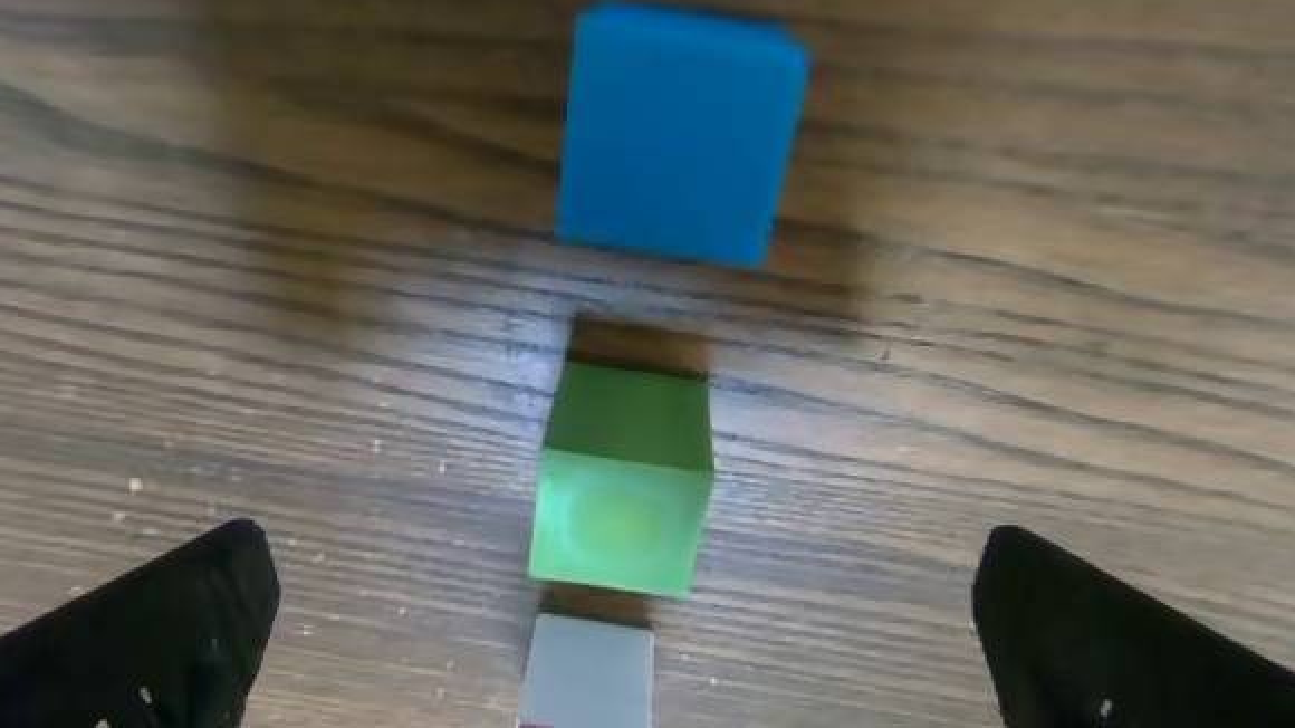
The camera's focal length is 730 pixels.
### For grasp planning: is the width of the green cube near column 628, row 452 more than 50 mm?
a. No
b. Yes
a

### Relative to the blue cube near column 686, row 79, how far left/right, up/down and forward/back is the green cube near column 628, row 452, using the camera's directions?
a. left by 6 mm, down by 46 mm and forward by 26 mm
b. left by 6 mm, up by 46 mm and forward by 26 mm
a

